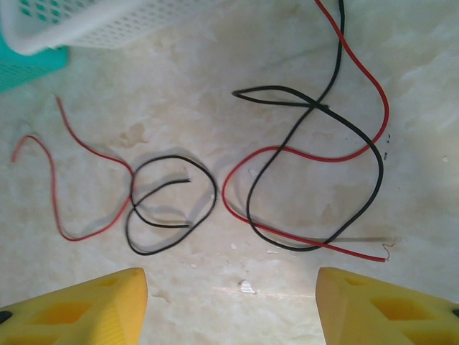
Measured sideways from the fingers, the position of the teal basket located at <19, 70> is 0.262 meters to the left.
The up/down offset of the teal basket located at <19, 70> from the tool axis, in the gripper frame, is 0.039 meters up.
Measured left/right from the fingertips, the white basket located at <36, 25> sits 0.194 meters to the left.
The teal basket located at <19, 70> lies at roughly 0.349 meters from the camera.
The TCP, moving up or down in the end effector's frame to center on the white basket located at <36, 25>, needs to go 0.086 meters up.
